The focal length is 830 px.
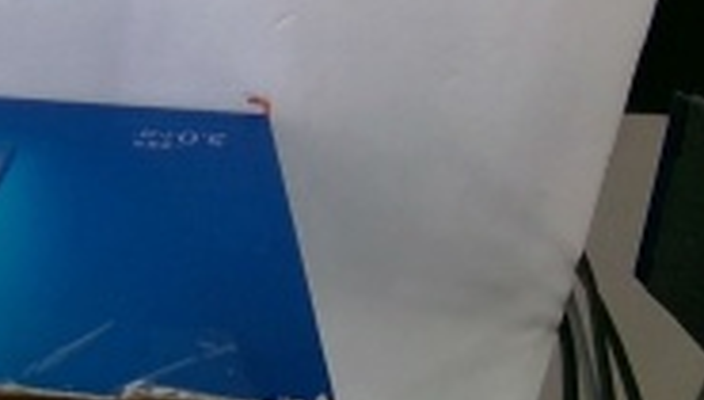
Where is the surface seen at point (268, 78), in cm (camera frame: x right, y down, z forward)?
(-3.2, -4.7, 31.6)

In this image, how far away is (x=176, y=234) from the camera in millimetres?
230

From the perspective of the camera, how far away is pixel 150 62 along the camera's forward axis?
0.994ft

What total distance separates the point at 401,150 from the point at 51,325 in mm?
186

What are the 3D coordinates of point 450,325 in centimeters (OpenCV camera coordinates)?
(4.0, 5.4, 38.7)

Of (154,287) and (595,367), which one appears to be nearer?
(154,287)

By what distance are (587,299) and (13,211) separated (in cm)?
25.2

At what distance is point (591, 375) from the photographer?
38.4 cm

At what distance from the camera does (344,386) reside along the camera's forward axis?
0.392 m

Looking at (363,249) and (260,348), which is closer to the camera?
(260,348)

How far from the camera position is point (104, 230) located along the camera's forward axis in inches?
8.84

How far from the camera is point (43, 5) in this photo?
28.4 centimetres

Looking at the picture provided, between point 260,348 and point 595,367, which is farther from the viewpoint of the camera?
point 595,367

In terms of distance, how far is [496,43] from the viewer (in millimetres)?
328

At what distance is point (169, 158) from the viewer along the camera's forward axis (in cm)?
27.1

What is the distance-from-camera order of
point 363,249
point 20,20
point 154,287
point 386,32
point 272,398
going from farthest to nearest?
point 363,249 > point 386,32 > point 20,20 > point 154,287 > point 272,398

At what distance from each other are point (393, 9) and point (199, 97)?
0.263ft

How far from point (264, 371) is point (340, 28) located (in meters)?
0.162

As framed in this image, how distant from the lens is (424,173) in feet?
1.143

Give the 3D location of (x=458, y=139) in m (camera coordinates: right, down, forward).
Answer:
(0.040, -0.025, 0.344)

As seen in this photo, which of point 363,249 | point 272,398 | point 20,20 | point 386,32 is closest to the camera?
point 272,398

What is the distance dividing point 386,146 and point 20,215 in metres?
0.159
